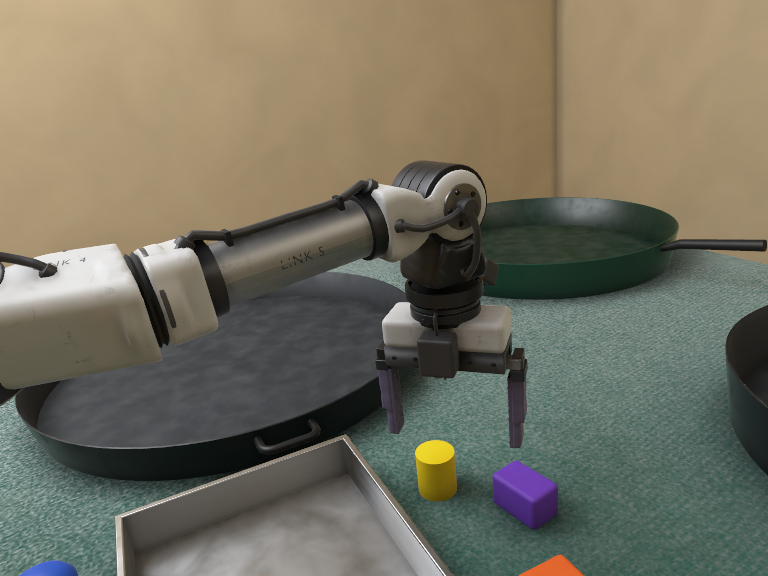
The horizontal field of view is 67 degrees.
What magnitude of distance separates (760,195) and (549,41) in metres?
1.175

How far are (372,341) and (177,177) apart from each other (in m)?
1.395

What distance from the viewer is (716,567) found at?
52.7 cm

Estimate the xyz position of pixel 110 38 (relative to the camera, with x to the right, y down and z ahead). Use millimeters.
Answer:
(-907, -827, 1914)

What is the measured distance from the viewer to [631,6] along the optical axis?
2.259 m

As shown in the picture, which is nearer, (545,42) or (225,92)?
(225,92)

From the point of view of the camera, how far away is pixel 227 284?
389mm

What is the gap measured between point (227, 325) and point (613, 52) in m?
2.038

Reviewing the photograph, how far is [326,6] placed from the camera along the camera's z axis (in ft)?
7.154

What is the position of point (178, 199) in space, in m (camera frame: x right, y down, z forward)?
(-0.762, -0.328, 2.140)

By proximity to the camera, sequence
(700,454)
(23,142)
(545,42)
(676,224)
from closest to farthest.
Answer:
(700,454), (676,224), (23,142), (545,42)

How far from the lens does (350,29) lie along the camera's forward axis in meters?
2.242

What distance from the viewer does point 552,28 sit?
262.9 cm

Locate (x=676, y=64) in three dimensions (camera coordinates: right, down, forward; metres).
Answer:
(1.086, -0.830, 2.144)

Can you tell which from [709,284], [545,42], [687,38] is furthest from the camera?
[545,42]

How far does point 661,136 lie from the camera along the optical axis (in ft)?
7.463

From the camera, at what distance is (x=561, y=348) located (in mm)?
955

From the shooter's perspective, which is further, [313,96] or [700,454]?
[313,96]

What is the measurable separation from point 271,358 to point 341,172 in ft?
4.880

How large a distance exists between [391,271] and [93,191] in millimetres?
1223

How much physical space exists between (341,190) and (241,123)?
1.572 feet

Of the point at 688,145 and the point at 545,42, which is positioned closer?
the point at 688,145

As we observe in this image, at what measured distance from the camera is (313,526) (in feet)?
2.035
